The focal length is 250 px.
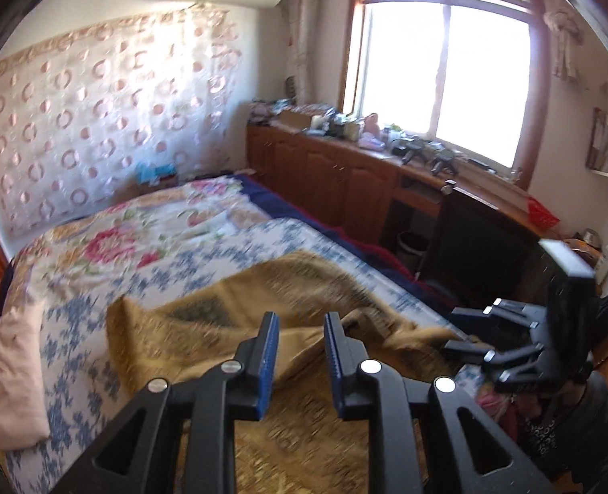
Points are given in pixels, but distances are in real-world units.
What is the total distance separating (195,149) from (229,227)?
1.271 m

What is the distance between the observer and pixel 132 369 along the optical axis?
18.4cm

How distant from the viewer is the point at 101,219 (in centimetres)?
94.3

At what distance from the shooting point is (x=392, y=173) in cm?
125.3

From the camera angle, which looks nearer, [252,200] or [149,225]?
[149,225]

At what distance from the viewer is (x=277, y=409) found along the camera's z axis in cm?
19.9

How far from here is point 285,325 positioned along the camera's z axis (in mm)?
302

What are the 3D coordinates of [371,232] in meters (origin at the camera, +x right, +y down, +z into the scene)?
(0.420, -0.090, 1.493)

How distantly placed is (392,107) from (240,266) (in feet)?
5.821

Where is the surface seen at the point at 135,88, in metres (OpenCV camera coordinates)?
(-1.240, -1.191, 1.216)

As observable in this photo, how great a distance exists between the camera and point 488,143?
117.6cm

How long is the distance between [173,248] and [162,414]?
0.910 meters

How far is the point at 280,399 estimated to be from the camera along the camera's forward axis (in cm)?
20.7

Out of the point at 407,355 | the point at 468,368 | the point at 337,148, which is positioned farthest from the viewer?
the point at 337,148

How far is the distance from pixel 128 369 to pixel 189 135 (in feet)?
6.632

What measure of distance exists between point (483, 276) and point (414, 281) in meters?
0.277

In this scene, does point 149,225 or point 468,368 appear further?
point 149,225

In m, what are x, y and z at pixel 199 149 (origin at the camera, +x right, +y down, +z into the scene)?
(-0.888, -0.838, 1.858)

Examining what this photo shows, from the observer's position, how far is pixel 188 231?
3.097 ft

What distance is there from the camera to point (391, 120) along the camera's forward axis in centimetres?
154.0

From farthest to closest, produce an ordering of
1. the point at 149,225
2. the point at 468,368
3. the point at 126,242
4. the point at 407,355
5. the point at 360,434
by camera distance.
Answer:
the point at 149,225
the point at 126,242
the point at 468,368
the point at 407,355
the point at 360,434

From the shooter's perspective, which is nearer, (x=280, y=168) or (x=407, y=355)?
(x=407, y=355)

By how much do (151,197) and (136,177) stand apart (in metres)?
0.707
